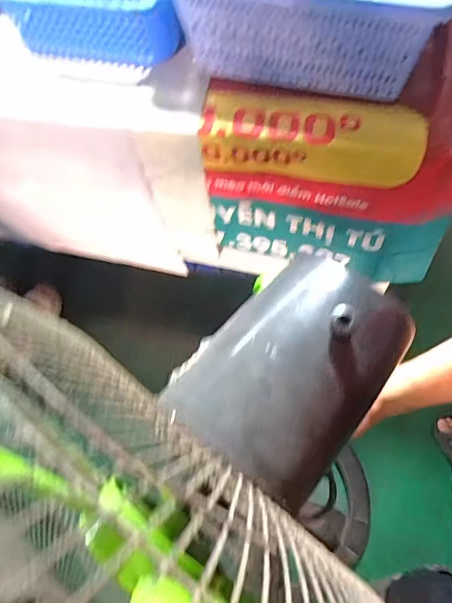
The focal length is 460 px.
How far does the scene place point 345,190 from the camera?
74.3 centimetres

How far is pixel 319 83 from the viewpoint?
0.694 m

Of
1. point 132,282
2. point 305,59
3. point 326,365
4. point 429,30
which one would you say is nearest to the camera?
point 326,365

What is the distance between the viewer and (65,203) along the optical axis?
981 millimetres

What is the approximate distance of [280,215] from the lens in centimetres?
84.7

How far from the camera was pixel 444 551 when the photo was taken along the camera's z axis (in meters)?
1.025

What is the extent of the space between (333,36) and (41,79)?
1.485 feet

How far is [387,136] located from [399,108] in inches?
1.87

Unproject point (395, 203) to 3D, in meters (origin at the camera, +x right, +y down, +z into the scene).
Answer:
(0.272, -0.154, 0.745)

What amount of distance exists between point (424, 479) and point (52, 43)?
3.919 ft

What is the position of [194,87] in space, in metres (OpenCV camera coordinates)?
(-0.046, -0.315, 0.725)

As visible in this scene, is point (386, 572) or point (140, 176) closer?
point (140, 176)

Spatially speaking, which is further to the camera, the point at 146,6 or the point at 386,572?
the point at 386,572

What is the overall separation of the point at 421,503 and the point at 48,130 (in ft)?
3.712

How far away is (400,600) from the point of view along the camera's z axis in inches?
37.16

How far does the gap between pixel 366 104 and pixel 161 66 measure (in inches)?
12.40

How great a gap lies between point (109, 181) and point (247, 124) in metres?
0.302

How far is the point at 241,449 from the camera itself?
253 mm

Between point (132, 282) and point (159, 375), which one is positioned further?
point (159, 375)

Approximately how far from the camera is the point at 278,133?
682 millimetres

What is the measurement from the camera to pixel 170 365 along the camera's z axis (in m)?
1.618

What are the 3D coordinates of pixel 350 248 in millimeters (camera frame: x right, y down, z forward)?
(236, -97, 877)

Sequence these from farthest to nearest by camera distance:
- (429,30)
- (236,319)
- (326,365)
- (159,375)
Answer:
(159,375), (429,30), (236,319), (326,365)
